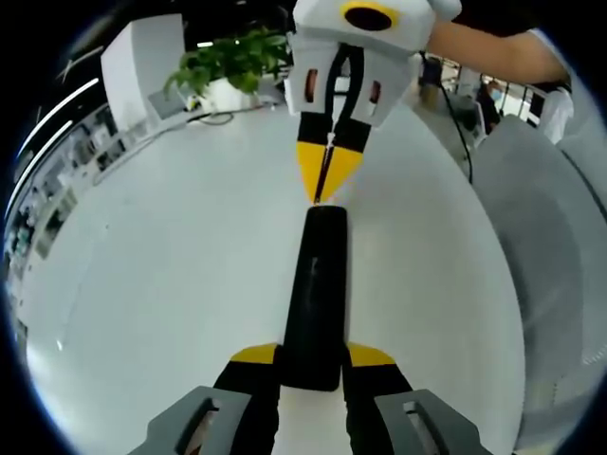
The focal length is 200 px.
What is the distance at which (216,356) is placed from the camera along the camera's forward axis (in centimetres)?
12.2

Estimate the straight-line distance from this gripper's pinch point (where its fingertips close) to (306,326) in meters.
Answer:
0.004

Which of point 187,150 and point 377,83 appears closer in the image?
point 377,83

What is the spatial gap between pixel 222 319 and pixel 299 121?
41.5cm

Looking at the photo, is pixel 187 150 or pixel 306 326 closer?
pixel 306 326

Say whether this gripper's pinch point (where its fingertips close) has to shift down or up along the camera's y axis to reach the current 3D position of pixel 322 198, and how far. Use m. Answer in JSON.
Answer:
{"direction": "up", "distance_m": 0.086}

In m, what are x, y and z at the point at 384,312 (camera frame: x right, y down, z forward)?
(0.053, 0.051, 0.141)

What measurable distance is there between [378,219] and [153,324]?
24.6 centimetres

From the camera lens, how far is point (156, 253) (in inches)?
7.09

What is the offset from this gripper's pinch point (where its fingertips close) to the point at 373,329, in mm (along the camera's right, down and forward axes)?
(45, 11, 10)

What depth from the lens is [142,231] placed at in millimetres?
203

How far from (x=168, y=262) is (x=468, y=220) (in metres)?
0.35

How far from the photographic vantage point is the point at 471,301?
0.14 m

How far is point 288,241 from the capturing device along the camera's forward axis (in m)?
0.18

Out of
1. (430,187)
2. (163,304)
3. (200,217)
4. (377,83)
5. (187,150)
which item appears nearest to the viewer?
(377,83)

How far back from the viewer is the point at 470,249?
0.17 metres

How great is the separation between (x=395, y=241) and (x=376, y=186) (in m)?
0.09

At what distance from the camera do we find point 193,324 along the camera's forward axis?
0.14 metres

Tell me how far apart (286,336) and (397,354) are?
0.263 feet

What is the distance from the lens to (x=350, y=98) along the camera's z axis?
11.1cm

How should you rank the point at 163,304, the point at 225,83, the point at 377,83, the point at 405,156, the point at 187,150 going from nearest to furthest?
the point at 377,83
the point at 163,304
the point at 405,156
the point at 187,150
the point at 225,83

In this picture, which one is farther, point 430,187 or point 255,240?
point 430,187

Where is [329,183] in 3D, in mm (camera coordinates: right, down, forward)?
(11, -45, 142)

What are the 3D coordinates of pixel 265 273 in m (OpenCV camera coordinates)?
(-0.041, 0.024, 0.165)

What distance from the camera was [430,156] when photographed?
0.29 meters

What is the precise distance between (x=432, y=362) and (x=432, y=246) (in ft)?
0.36

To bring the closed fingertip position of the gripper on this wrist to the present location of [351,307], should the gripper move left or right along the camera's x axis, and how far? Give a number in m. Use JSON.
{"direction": "right", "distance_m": 0.030}
